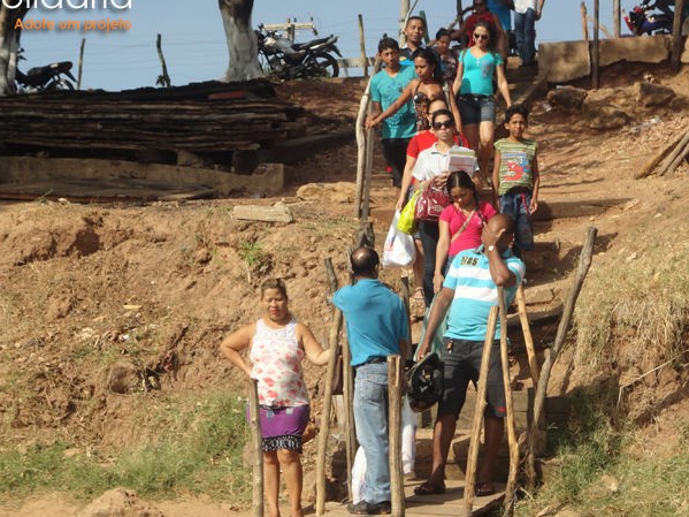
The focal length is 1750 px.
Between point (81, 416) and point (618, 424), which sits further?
point (81, 416)

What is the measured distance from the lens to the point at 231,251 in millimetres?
18800

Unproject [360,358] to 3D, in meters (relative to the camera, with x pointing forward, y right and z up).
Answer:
(10.21, 0.09, -0.58)

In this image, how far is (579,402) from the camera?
1296cm

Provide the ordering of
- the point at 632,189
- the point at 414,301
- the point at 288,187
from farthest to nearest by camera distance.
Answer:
the point at 288,187 → the point at 632,189 → the point at 414,301

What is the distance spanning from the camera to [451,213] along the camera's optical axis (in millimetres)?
12441

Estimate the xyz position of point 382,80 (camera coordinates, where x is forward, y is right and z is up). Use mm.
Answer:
(16371, 354, 1663)

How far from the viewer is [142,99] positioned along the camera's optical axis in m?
27.7

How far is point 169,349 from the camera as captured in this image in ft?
56.9

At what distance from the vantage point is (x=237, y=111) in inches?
1005

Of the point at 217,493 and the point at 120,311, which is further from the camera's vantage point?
the point at 120,311

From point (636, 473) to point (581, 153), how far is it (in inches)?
546

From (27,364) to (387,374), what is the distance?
7.69 meters

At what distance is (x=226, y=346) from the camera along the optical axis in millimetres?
10974

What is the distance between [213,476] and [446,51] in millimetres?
6251

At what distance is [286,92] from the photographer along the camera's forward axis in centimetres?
3578

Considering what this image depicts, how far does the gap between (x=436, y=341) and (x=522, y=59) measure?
1901 cm

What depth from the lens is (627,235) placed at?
52.8 ft

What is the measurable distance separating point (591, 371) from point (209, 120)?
1299cm

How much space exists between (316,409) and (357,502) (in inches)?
203

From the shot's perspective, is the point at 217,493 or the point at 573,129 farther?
the point at 573,129

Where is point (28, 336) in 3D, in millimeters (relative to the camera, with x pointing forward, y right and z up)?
(17710, -3201, -791)

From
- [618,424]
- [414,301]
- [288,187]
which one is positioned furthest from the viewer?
[288,187]
